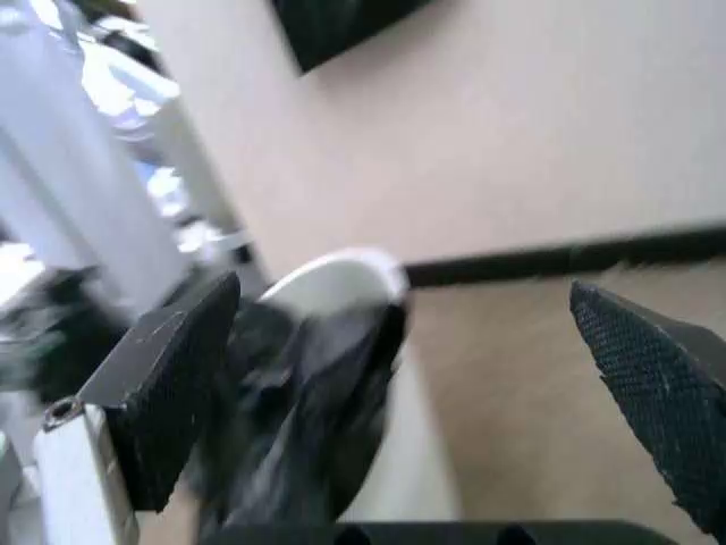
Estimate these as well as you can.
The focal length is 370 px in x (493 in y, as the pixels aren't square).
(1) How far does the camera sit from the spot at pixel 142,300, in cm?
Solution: 135.7 centimeters.
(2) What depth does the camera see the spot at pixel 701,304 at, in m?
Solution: About 0.519 meters from the camera.
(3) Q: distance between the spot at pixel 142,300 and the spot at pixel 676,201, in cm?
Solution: ~151.7 centimeters
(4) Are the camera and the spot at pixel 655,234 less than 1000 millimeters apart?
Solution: Yes.
